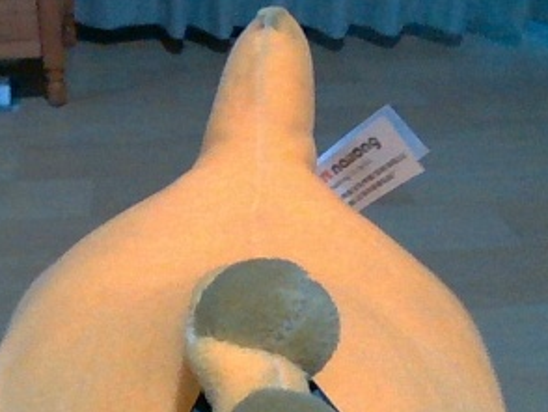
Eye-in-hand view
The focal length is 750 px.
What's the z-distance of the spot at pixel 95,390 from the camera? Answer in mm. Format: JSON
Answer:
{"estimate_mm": 111}
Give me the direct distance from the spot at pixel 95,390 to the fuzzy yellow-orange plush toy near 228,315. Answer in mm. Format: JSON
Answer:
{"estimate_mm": 39}
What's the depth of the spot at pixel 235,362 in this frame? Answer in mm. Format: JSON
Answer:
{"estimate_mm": 81}
